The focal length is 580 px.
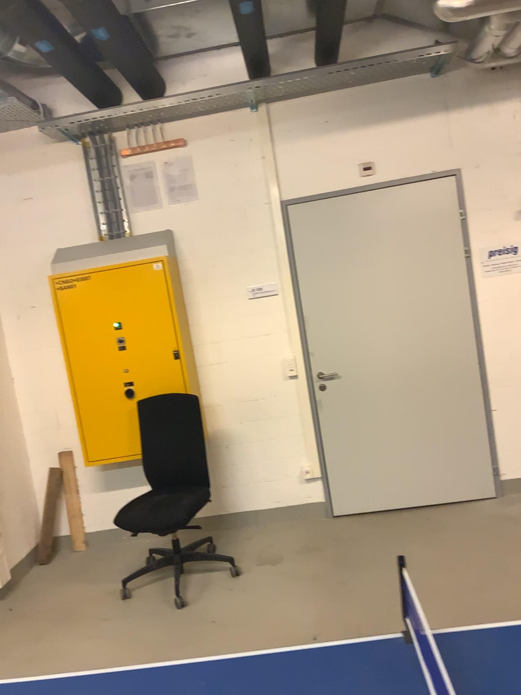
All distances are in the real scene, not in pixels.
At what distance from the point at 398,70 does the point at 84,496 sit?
3598mm

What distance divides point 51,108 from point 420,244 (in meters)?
2.67

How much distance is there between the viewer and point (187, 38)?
12.8ft

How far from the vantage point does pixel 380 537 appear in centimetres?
367

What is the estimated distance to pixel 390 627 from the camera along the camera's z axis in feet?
9.19

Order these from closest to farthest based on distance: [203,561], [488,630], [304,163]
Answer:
[488,630]
[203,561]
[304,163]

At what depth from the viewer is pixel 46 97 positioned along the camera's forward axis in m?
3.88

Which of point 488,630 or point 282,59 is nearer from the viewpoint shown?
point 488,630

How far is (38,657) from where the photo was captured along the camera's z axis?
9.39ft

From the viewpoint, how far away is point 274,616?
9.61 feet

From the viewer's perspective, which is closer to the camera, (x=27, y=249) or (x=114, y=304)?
(x=114, y=304)

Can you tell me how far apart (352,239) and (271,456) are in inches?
63.8

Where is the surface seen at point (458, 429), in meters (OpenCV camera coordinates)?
(1.37, 0.61, 3.98)

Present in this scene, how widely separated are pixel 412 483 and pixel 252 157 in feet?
8.24

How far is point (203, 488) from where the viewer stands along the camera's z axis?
3529 mm

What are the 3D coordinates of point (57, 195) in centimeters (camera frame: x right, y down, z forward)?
(-143, -102, 407)

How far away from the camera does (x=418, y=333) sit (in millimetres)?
3941

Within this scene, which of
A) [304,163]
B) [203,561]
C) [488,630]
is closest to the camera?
[488,630]

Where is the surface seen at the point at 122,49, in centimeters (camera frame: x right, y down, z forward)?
(-75, -159, 315)

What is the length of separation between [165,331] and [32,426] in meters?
1.31

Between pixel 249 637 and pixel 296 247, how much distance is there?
2.40 metres

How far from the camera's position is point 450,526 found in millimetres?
3654

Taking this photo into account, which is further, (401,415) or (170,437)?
(401,415)
